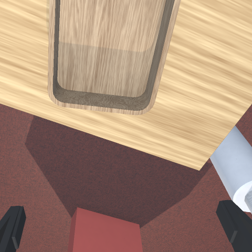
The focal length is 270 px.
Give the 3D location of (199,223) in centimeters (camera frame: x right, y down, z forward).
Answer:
(48.0, 64.8, 185.2)

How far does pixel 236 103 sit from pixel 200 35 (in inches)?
5.12

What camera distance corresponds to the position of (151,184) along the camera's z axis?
1633mm

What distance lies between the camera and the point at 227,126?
0.472 metres

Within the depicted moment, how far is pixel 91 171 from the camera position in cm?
155.2

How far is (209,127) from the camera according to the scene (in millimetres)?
470

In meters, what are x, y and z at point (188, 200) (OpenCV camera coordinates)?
(0.385, 0.463, 1.728)

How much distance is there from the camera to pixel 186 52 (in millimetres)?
399

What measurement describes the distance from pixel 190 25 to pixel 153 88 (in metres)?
0.099

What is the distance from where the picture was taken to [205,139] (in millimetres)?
483

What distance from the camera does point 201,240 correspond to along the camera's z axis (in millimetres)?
1951

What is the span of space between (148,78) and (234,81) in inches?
5.20

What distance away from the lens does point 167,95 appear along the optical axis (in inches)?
17.05

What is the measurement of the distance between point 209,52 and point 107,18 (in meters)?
0.154
